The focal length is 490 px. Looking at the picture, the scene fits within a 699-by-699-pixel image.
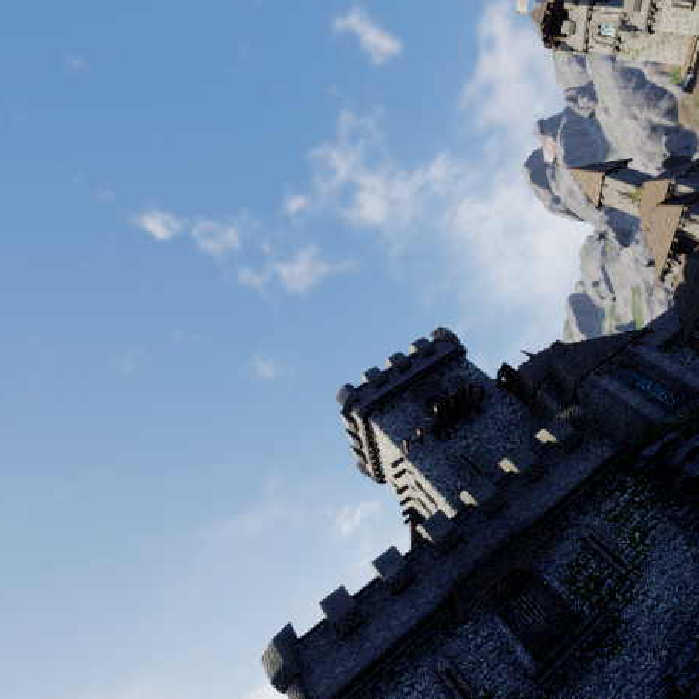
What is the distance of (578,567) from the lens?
2266 cm

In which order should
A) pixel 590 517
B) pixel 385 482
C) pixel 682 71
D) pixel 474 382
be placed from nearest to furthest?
pixel 590 517 → pixel 474 382 → pixel 385 482 → pixel 682 71

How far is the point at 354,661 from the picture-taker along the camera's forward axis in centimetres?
2161

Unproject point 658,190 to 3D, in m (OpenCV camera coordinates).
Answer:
(27.35, -13.92, 40.81)

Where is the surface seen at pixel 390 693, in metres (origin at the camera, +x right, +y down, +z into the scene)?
(1.87, 14.51, 20.84)

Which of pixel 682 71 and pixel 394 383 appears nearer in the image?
pixel 394 383

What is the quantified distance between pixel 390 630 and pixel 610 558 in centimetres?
1089

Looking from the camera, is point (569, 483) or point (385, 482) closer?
point (569, 483)

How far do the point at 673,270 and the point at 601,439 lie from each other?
2210 centimetres

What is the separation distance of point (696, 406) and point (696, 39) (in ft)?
148

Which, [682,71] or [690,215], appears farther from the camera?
[682,71]

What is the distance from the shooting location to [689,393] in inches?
1094

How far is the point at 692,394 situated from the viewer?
27.6m

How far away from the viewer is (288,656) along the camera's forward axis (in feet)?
72.0

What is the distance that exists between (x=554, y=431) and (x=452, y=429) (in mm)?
9782

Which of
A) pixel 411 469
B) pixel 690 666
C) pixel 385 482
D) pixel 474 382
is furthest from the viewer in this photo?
pixel 385 482

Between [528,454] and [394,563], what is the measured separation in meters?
9.24

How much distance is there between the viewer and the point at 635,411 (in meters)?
27.7

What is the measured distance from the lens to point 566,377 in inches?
1226

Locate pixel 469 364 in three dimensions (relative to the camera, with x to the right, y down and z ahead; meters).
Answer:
(10.32, 1.21, 40.24)

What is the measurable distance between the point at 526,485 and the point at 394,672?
10.9 m

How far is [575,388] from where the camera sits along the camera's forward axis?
29.8 m

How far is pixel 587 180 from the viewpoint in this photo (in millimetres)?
50003
